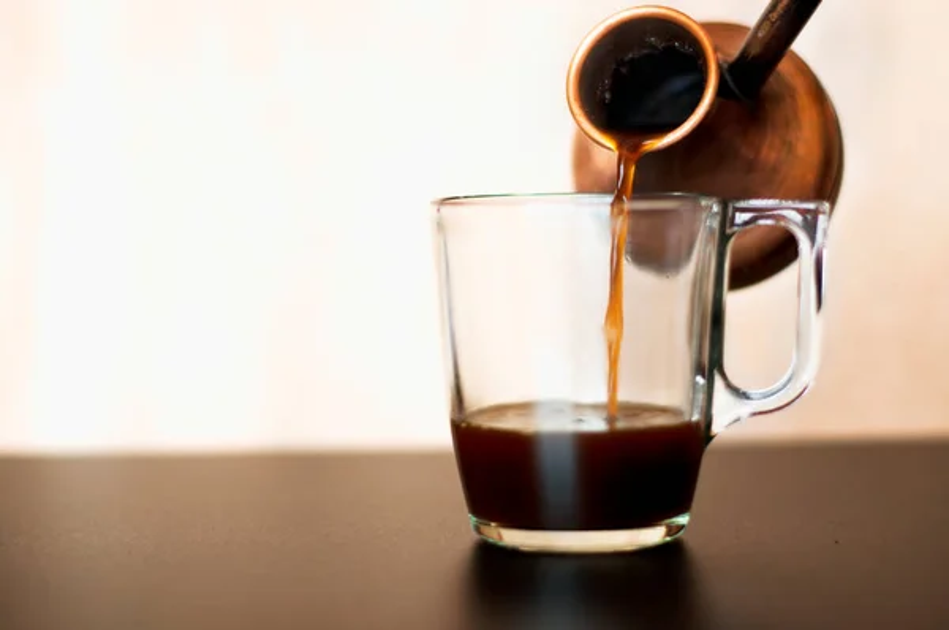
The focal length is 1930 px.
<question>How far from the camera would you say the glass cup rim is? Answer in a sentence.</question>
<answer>The glass cup rim lies at roughly 525 mm from the camera.</answer>
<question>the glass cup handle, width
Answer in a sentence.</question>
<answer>To grasp the glass cup handle, the gripper must open about 28 mm.</answer>
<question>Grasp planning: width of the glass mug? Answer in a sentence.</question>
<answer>The span of the glass mug from edge to edge is 95 mm.</answer>
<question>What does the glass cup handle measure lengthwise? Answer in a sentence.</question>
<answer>The actual length of the glass cup handle is close to 61 mm.</answer>
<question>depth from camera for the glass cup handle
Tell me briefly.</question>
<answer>The glass cup handle sits 558 mm from the camera.</answer>
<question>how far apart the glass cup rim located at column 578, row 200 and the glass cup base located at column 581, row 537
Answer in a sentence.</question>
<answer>distance from the glass cup rim located at column 578, row 200 to the glass cup base located at column 581, row 537 is roughly 92 mm</answer>
